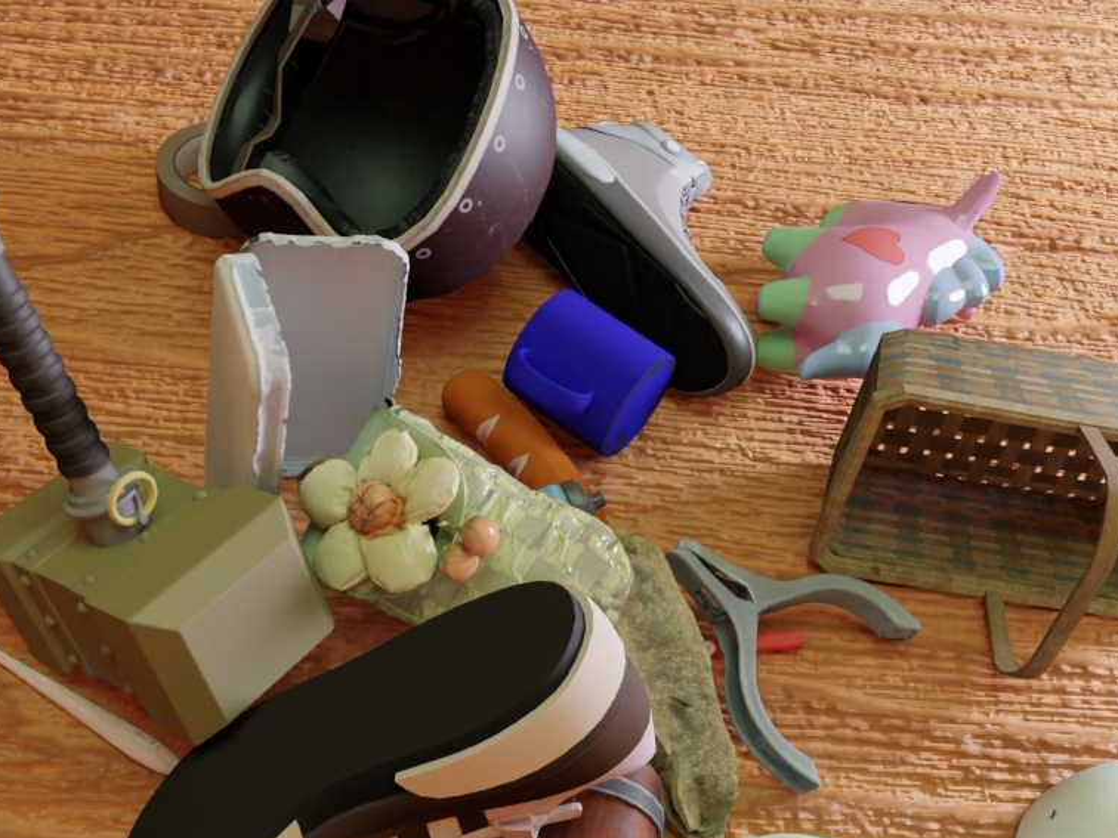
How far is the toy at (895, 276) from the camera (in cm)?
95.7
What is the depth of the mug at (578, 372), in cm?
88.3
